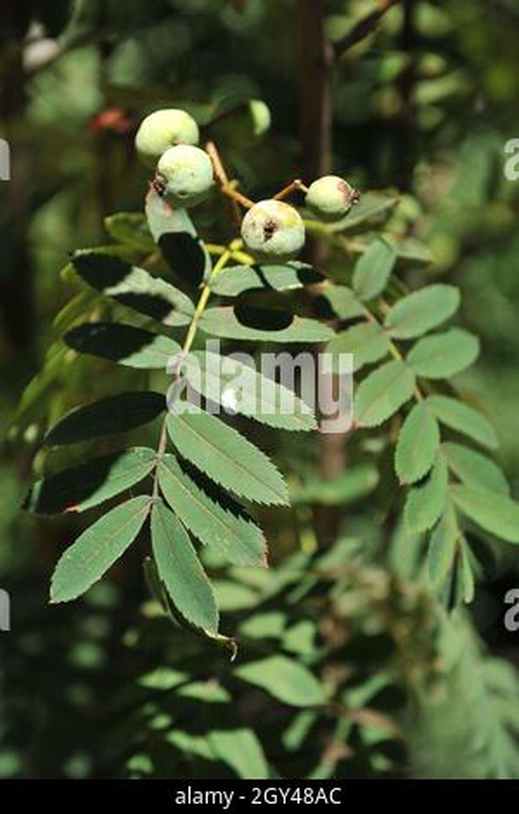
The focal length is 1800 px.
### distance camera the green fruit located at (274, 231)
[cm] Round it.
Approximately 62 cm

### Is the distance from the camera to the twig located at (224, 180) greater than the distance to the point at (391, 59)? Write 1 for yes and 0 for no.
0

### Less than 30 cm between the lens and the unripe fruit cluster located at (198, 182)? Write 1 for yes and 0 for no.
0

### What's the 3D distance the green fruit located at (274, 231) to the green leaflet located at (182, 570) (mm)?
Approximately 122 mm

